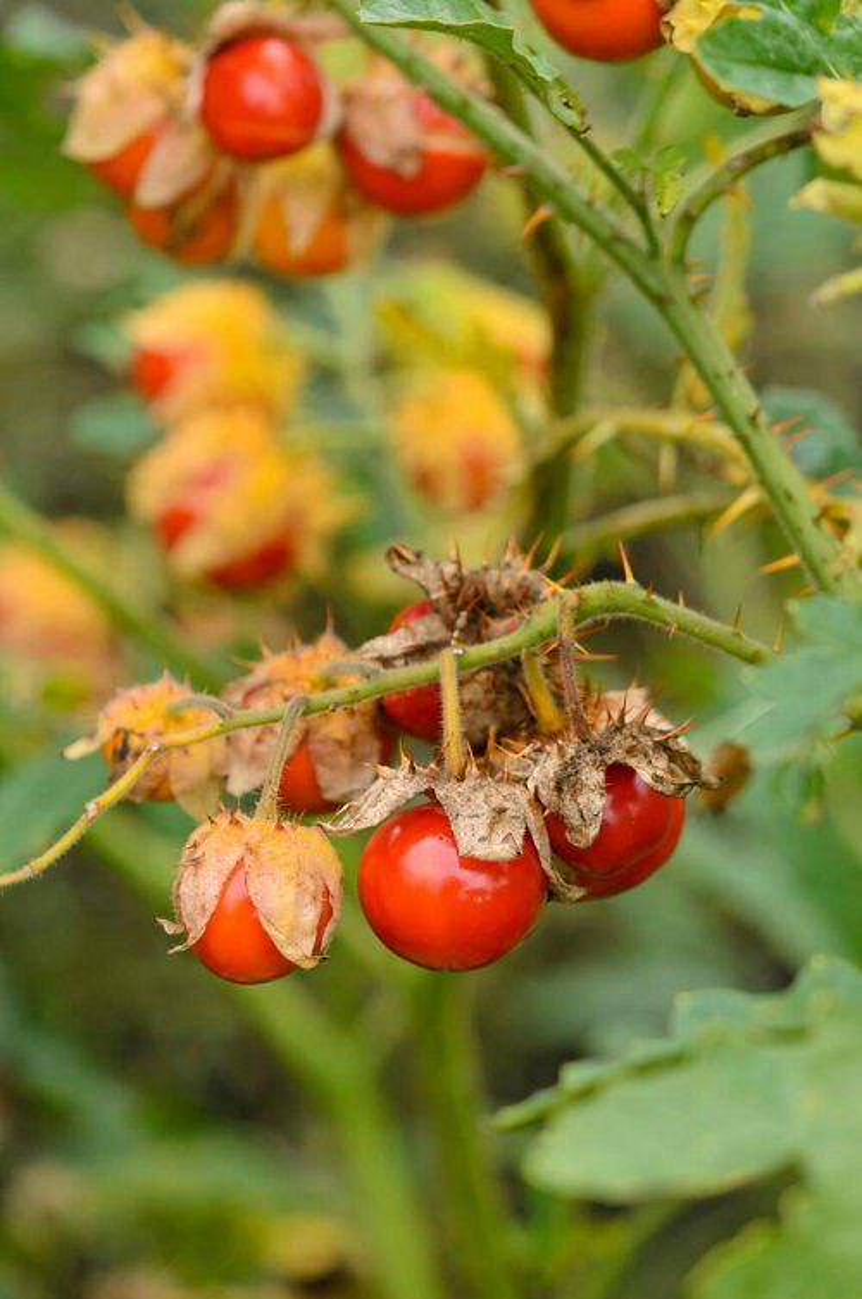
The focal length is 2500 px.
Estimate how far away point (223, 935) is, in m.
0.24
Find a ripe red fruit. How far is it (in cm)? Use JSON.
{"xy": [445, 894], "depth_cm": 23.2}
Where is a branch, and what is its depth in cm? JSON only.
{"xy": [733, 175], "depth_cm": 24.7}
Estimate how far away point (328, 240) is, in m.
0.33
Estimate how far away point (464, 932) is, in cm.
23.3
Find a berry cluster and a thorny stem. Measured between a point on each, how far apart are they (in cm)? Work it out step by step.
Berry cluster: pixel (471, 818), depth ≈ 23.1 cm
Thorny stem: pixel (652, 285), depth ≈ 25.4 cm
Gap in the image plane ≈ 5.6 cm
Depth gap = 25.4 - 23.1 = 2.3 cm
Total distance = √(gap in the image plane² + depth gap²) = √(5.6² + 2.3²) = 6.1 cm
